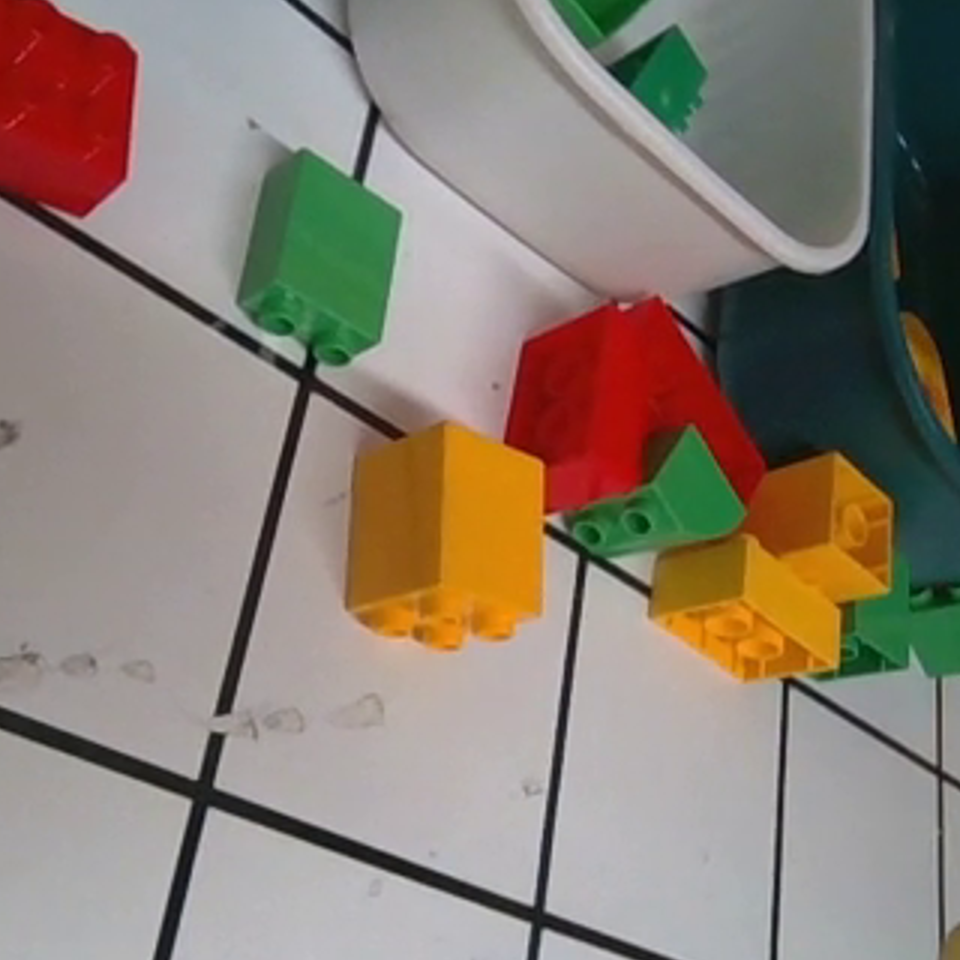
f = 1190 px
Is the green lego at (322, 256) narrow enough for gripper fingers that max out at 0.01 metres? Answer in JSON.
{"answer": false}
Which 3D move takes the green lego at (322, 256) to the white tub at (484, 61), stated as camera left/right, up/down and forward/back distances? Answer in m. Use signs: + is right and down and forward. Answer in JSON.
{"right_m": 0.038, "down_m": -0.049, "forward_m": 0.009}
